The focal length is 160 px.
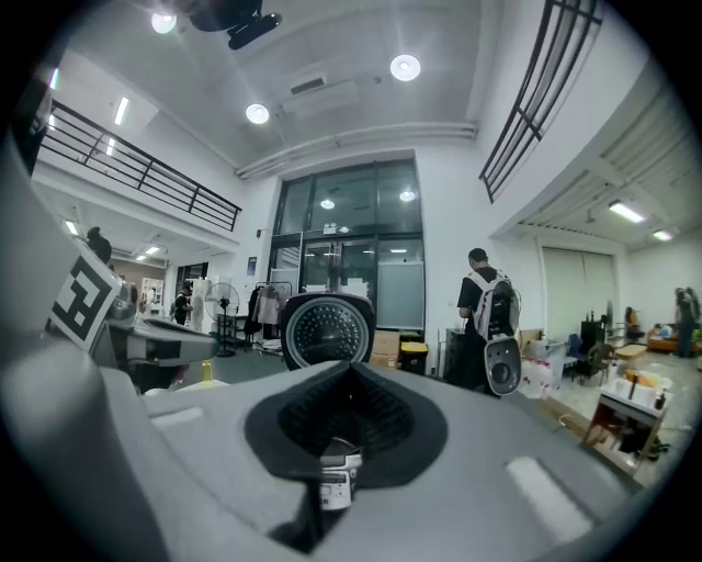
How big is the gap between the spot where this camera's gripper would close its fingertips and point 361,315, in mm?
340

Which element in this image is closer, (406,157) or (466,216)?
(466,216)

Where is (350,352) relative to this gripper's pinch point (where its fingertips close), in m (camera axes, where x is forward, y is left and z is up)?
(0.339, 0.001, -0.146)

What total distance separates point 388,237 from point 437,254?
99.3 centimetres

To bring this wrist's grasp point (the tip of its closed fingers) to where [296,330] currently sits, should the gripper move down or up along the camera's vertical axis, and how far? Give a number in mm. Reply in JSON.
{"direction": "down", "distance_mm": 81}

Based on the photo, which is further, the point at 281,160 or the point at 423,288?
the point at 281,160

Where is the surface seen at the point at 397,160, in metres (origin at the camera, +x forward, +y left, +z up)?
(3.333, -1.050, 2.874)

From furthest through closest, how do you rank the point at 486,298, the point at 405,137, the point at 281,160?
1. the point at 281,160
2. the point at 405,137
3. the point at 486,298

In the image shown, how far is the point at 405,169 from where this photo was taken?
329.6cm

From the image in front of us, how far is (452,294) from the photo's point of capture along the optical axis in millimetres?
2447

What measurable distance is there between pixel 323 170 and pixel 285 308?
176.40 inches

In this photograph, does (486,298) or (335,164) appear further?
(335,164)

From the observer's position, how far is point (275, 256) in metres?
3.86

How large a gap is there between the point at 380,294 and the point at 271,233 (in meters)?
3.01

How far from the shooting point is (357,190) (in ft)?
11.56

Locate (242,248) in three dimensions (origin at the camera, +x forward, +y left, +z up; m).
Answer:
(3.698, 2.789, 0.853)

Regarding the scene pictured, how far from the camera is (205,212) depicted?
9.779 feet

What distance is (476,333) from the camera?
111.8cm

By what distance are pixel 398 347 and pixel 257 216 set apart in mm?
4331

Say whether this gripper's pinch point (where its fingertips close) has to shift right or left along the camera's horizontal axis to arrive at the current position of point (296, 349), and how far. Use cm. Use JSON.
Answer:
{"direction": "left", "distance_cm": 15.2}

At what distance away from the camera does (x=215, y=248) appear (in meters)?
3.41

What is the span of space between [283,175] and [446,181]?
155.31 inches

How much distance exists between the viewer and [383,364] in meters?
2.05

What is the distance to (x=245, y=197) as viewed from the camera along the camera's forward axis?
3958 millimetres

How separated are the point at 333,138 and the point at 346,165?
0.71m

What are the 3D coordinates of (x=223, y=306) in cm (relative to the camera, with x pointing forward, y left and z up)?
(268.4, 249.3, -47.0)

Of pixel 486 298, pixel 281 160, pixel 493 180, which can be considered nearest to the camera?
pixel 486 298
